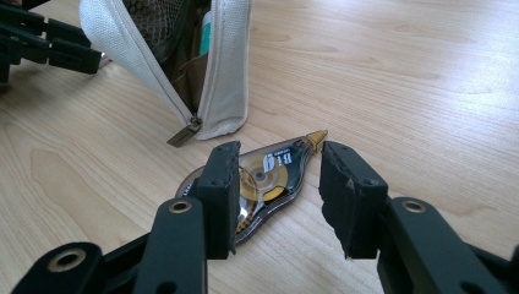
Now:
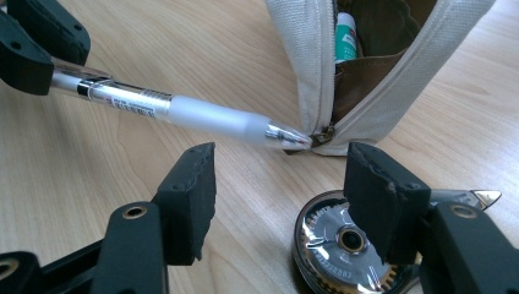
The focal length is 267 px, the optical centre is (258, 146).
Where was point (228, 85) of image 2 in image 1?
[125, 102]
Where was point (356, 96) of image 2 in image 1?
[200, 89]
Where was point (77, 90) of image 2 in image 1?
moved
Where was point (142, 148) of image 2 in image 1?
[56, 179]
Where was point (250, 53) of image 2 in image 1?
hidden
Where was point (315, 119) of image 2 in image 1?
[179, 115]
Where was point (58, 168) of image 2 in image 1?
out of view
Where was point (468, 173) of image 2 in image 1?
[316, 120]
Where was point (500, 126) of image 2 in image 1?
[343, 76]
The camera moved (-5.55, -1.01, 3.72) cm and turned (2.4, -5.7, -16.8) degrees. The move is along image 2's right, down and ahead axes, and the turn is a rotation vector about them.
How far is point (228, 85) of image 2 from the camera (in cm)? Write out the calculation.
Match in image 1: (125, 102)
Lens distortion: small
Corrected for the turn = (125, 102) rotated by (-2.4, 5.7, 16.8) degrees = (173, 84)
Disparity in x = 173 - 228 = -55 px
Pixels from centre = 173 - 258 = -85 px
Depth = (focal length * move right - pixels from centre * move ahead) / disparity = (267 * (-5.55) - (-85) * 3.72) / (-55) = (-1481.85 - (-316.2)) / (-55) = -1165.65 / (-55) = 21.2 cm
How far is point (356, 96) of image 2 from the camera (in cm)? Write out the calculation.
Match in image 1: (200, 89)
Lens distortion: small
Corrected for the turn = (200, 89) rotated by (-2.4, 5.7, 16.8) degrees = (244, 91)
Disparity in x = 244 - 356 = -112 px
Pixels from centre = 244 - 258 = -14 px
Depth = (focal length * move right - pixels from centre * move ahead) / disparity = (267 * (-5.55) - (-14) * 3.72) / (-112) = (-1481.85 - (-52.08)) / (-112) = -1429.77 / (-112) = 12.8 cm
